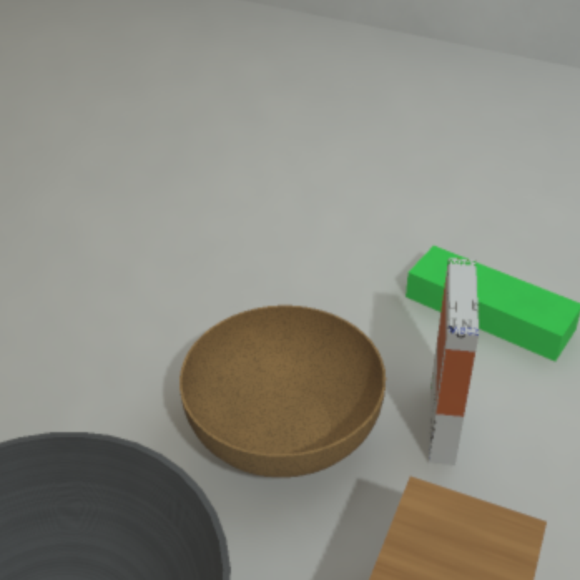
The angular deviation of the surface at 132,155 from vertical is 90°.
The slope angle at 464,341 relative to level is 88°.
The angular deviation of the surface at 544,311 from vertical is 90°.
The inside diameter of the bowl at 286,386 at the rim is 4.0 inches.
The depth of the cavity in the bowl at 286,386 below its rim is 1.5 inches.
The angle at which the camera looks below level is 41°.
